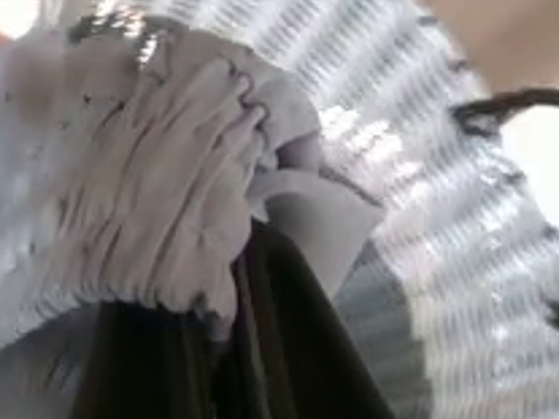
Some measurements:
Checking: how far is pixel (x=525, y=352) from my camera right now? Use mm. 547
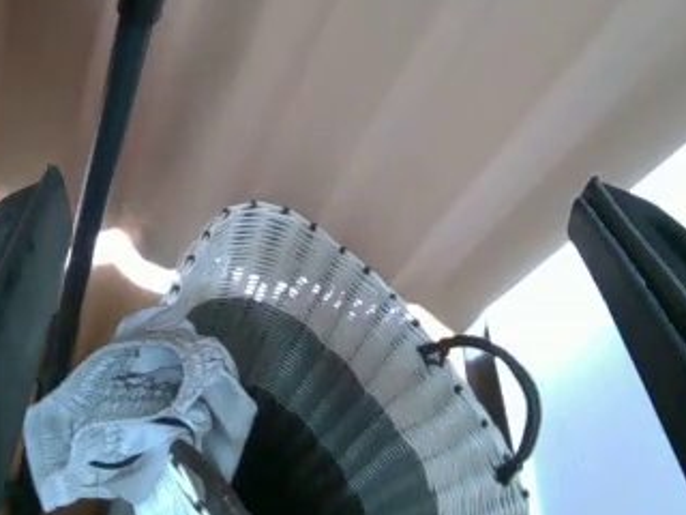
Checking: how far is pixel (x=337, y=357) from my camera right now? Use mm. 789
